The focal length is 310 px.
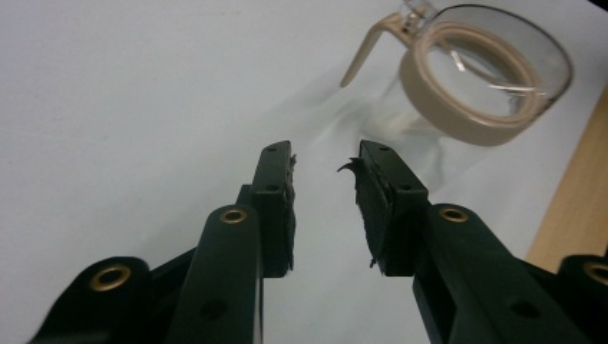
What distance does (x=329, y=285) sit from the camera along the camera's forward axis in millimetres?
195

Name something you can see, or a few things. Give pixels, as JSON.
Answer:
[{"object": "jar", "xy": [473, 79]}]

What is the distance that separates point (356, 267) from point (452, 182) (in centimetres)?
11.8

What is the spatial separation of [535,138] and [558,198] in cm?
6.9

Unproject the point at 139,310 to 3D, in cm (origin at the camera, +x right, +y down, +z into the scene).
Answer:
(-2.9, 2.4, 5.5)

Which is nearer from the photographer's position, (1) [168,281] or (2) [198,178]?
(1) [168,281]

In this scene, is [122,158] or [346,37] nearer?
[122,158]

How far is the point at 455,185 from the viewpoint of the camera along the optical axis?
0.848ft

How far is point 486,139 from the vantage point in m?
0.167

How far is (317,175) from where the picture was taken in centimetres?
23.3

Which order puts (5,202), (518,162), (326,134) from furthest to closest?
(518,162) → (326,134) → (5,202)

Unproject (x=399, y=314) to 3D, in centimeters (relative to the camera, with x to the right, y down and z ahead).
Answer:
(6.0, 9.0, 19.6)

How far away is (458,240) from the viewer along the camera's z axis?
0.212ft

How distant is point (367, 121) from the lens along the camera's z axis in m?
0.271

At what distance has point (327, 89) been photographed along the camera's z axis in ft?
0.911

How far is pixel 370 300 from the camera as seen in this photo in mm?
197

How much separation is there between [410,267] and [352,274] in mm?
128

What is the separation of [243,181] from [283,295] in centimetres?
8.0
